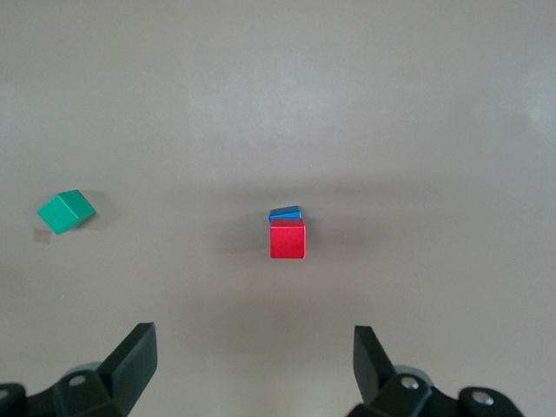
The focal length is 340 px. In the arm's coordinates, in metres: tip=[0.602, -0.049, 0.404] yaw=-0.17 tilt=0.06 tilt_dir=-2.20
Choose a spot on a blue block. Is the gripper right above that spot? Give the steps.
Blue block: at (292, 212)
Where the gripper would land: (278, 203)
Gap right in the picture ≈ 0.023 m
Gap up in the picture ≈ -0.007 m
Picture right, in the arm's axes = (cos(yaw), sin(yaw)) = (cos(-0.17), sin(-0.17)) = (0.986, -0.169)
Picture up, in the arm's axes = (-sin(yaw), cos(yaw)) = (0.169, 0.986)
Move = gap right * picture right + gap up * picture up = 0.023 * (0.986, -0.169) + (-0.007) * (0.169, 0.986) = (0.021, -0.011) m
Target = tip + move = (0.602, -0.049) + (0.021, -0.011) = (0.623, -0.060) m
Distance to move = sqrt(0.021^2 + (-0.011)^2) = 0.024 m
Lined up (within 0.02 m)? 0.024 >= 0.02, so no
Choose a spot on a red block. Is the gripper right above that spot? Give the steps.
Red block: at (288, 234)
Where the gripper would land: (278, 203)
Gap right in the picture ≈ 0.017 m
Gap up in the picture ≈ -0.029 m
Picture right, in the arm's axes = (cos(yaw), sin(yaw)) = (cos(-0.17), sin(-0.17)) = (0.986, -0.169)
Picture up, in the arm's axes = (-sin(yaw), cos(yaw)) = (0.169, 0.986)
Move = gap right * picture right + gap up * picture up = 0.017 * (0.986, -0.169) + (-0.029) * (0.169, 0.986) = (0.012, -0.031) m
Target = tip + move = (0.602, -0.049) + (0.012, -0.031) = (0.614, -0.080) m
Distance to move = sqrt(0.012^2 + (-0.031)^2) = 0.033 m
Lined up (within 0.02 m)? 0.033 >= 0.02, so no
